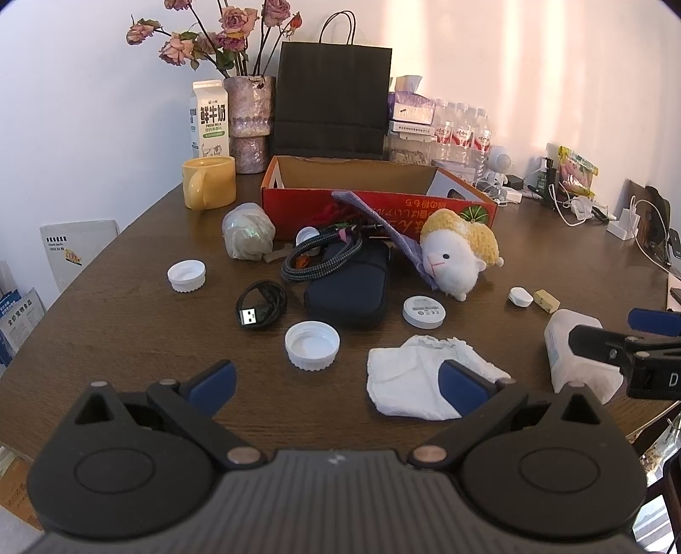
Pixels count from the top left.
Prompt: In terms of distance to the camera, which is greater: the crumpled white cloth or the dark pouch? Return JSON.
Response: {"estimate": "dark pouch"}

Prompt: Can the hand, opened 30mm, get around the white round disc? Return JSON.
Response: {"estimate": false}

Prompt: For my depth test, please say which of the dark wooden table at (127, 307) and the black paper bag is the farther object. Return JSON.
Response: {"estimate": "black paper bag"}

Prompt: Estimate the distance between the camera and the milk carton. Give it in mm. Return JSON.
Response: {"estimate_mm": 585}

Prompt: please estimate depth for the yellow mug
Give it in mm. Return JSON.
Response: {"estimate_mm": 470}

